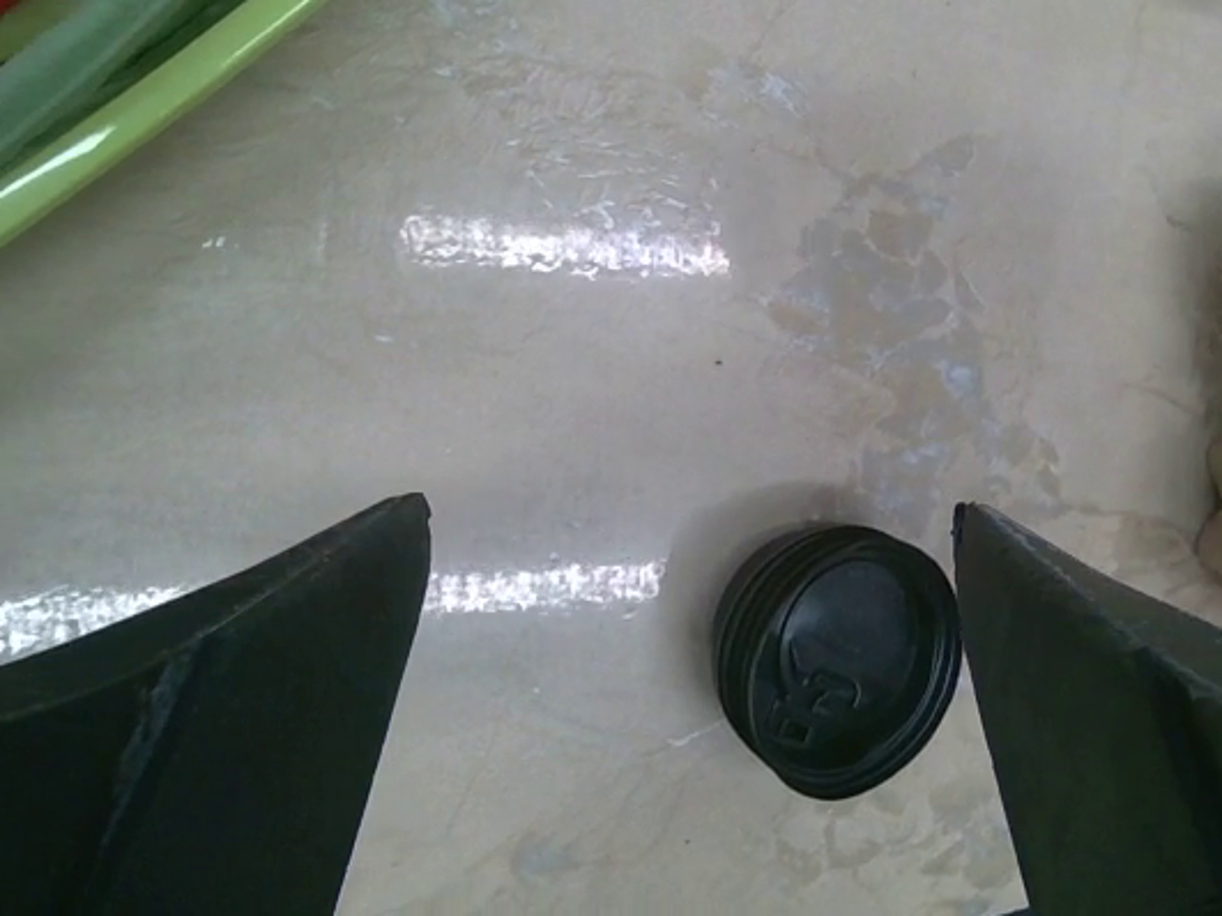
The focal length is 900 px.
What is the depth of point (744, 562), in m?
0.336
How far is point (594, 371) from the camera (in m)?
0.311
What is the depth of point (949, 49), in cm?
36.1
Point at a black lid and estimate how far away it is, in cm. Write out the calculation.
Pixel: (838, 650)
Edge pixels: (836, 528), (836, 799)
Size in pixels = 799 − 528 = 271 px
True size ≈ 9.5 cm
Distance = focal length × true size / size in pixels = 900 × 9.5 / 271 = 31.5 cm
